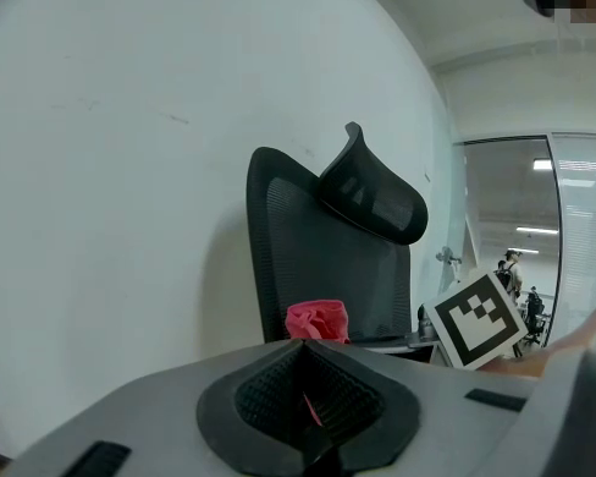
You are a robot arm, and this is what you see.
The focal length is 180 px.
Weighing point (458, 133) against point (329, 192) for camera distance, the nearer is point (329, 192).
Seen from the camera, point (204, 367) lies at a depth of 67 mm.
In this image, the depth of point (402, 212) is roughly 404 mm.
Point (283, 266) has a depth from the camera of 245 mm.
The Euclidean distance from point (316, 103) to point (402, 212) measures 346 mm.
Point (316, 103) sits 414 mm from the camera.
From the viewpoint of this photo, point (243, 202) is 323 mm away.
